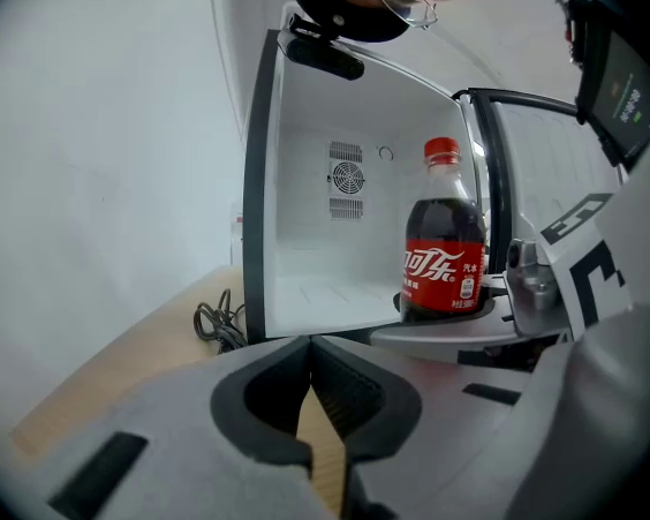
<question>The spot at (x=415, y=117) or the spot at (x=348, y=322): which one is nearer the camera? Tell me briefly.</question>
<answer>I'd say the spot at (x=348, y=322).</answer>
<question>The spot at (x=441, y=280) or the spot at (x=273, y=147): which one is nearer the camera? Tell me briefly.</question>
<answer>I'd say the spot at (x=441, y=280).</answer>
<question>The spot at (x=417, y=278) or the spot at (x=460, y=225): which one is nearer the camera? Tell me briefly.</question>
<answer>I'd say the spot at (x=460, y=225).</answer>
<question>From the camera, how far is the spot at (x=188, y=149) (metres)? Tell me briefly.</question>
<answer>Close to 0.595 meters.</answer>
